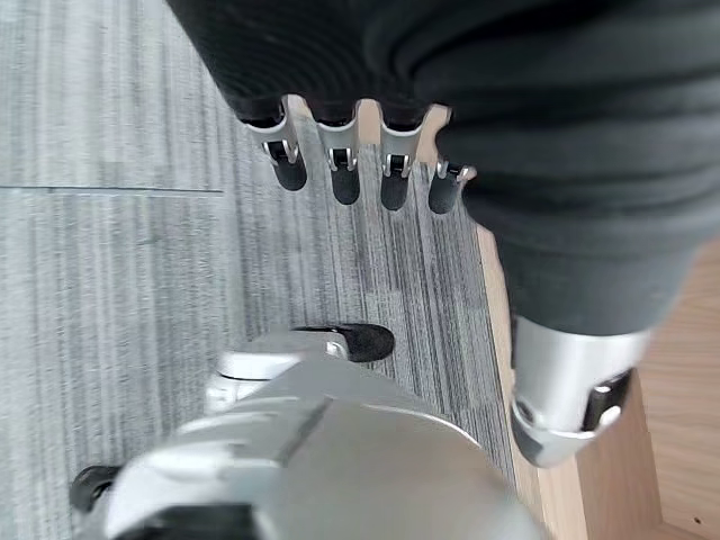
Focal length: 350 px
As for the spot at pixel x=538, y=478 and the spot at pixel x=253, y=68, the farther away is the spot at pixel x=538, y=478.
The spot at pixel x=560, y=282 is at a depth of 60 mm.
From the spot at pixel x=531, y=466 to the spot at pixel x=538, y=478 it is 22 mm.
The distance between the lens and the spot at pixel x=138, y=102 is 559 mm.
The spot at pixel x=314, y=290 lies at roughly 622 mm from the camera.
